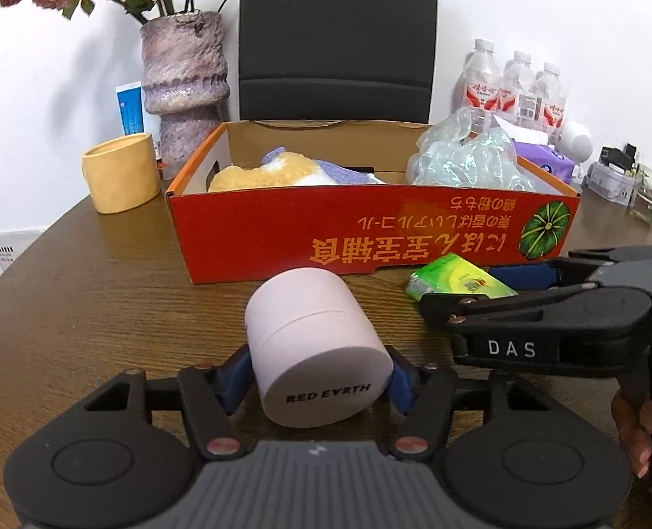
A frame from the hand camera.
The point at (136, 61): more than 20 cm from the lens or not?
yes

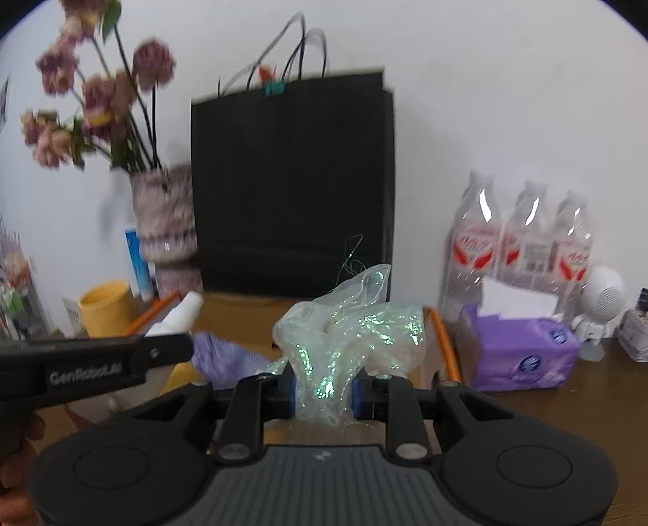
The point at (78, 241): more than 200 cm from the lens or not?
no

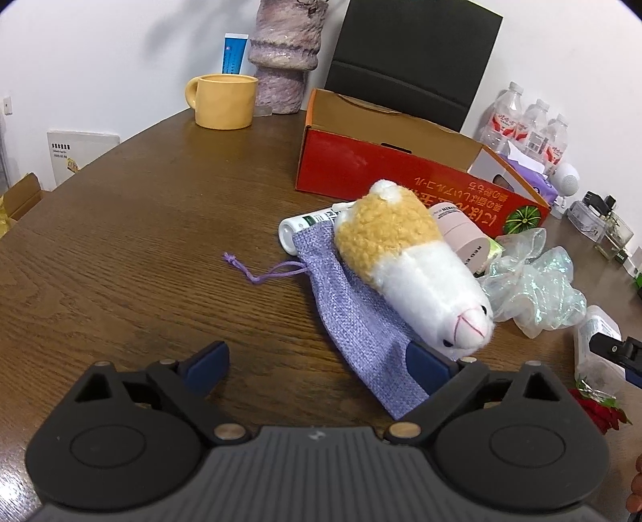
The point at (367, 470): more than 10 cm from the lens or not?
no

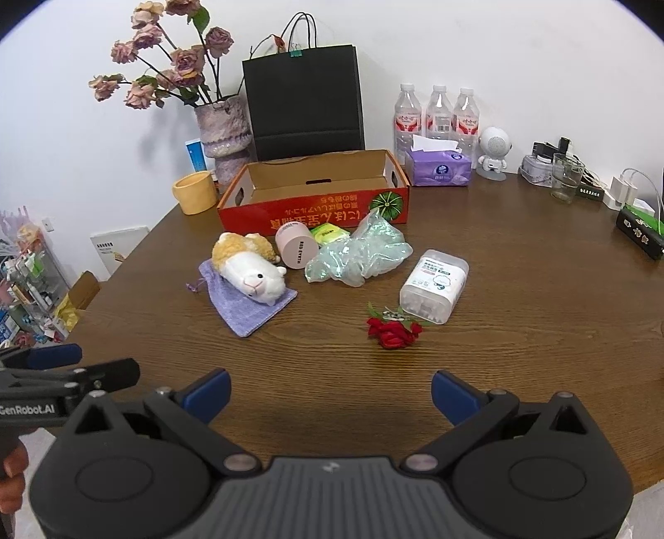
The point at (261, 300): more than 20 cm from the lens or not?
yes

